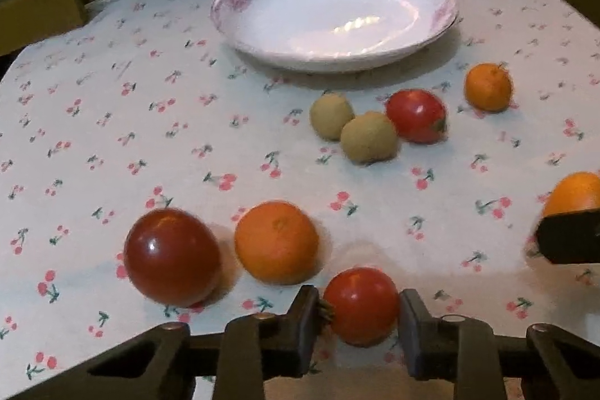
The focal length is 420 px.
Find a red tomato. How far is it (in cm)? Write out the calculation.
Position in the image: (362, 297)
Opposite edges: (353, 268), (373, 343)
Size in the image = √((373 - 353)² + (343 - 268)²) = 78 px
Real size ≈ 2.8 cm
Distance from the camera = focal length · real size / size in the image = 420 · 2.8 / 78 = 15.1 cm
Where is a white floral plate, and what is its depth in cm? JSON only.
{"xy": [319, 10], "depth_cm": 32.1}
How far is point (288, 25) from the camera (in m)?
0.308
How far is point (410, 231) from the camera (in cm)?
20.0
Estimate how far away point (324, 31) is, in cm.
30.3
